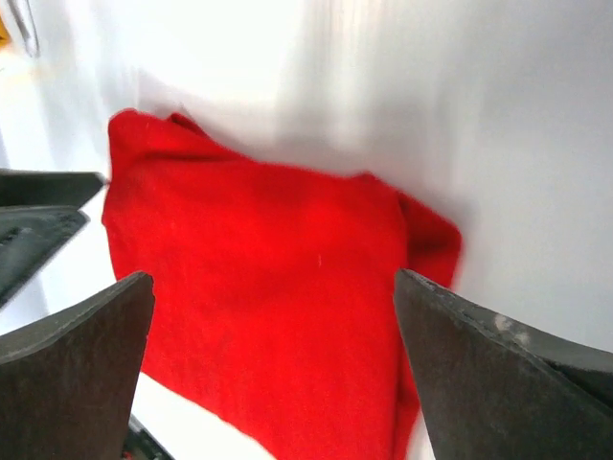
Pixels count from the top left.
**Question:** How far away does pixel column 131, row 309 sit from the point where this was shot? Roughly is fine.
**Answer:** roughly 12 centimeters

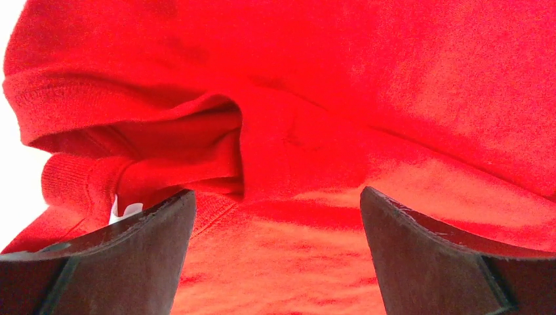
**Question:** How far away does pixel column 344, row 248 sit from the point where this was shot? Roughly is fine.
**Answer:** roughly 19 centimeters

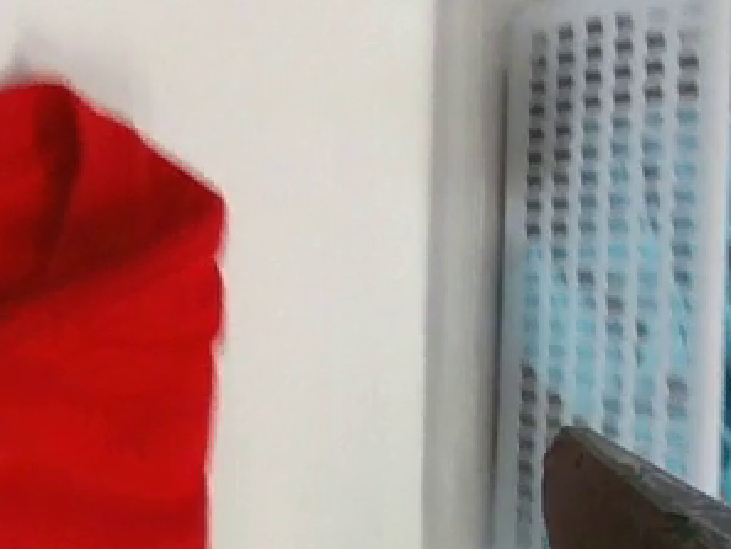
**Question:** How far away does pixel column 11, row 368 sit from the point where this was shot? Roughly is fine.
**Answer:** roughly 24 centimeters

